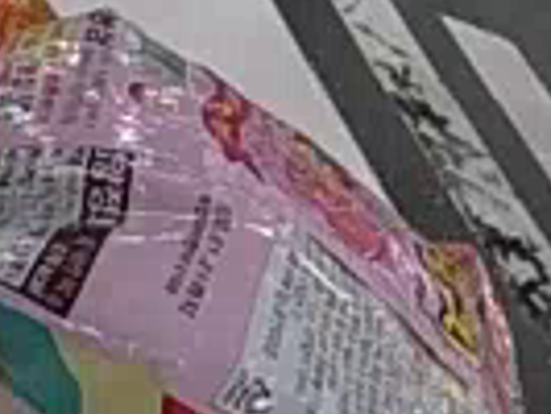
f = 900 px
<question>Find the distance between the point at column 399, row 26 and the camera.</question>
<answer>3.10 meters</answer>
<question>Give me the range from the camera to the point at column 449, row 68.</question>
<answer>3.16 meters</answer>
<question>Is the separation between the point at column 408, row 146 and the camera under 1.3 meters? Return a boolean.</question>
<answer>False</answer>
